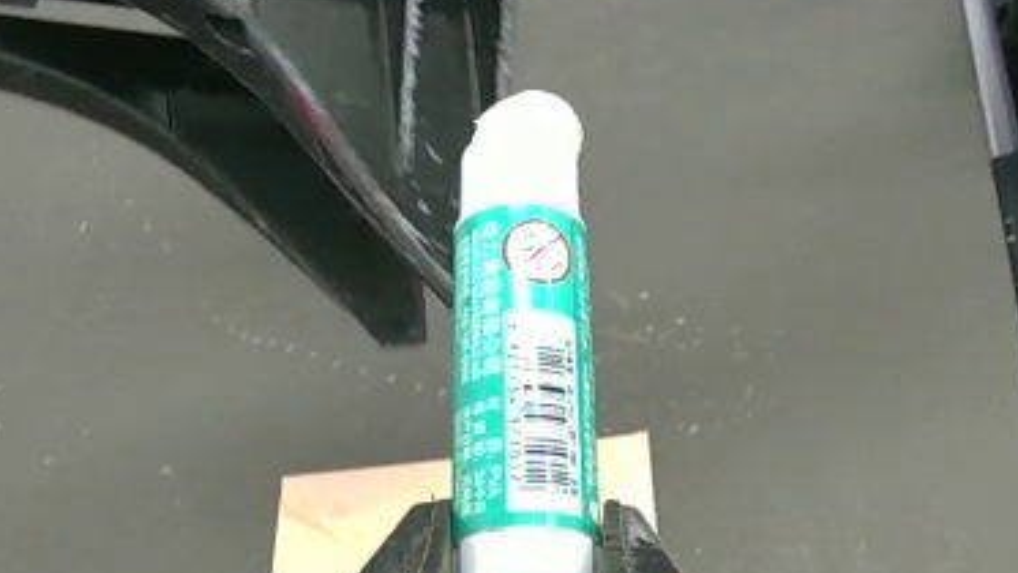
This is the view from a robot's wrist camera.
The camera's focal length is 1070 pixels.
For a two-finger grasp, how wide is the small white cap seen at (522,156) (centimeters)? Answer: Something like 1.7 cm.
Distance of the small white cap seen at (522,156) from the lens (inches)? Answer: 6.2 in.
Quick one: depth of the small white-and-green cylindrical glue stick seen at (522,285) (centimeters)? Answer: Close to 14.6 cm.
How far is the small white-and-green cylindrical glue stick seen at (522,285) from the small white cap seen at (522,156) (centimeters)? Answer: That's roughly 2.3 cm.
